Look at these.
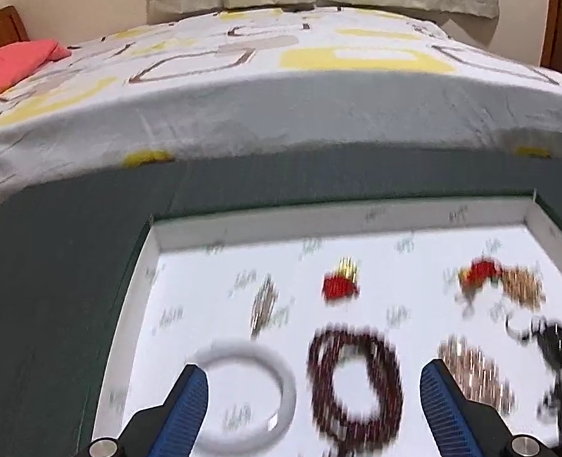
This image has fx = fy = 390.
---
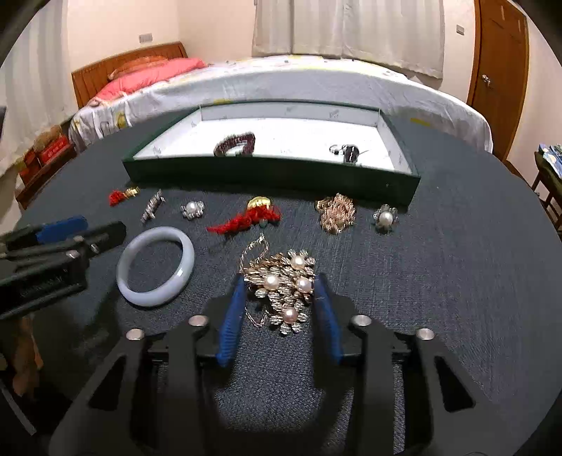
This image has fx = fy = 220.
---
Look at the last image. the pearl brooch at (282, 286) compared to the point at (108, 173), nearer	the pearl brooch at (282, 286)
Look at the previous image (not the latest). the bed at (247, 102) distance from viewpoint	50.5 cm
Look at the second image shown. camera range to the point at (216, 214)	18.1 cm
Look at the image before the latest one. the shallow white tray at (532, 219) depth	29.2 cm
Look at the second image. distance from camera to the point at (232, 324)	7.9 cm
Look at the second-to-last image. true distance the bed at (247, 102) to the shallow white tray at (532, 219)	37.6 cm
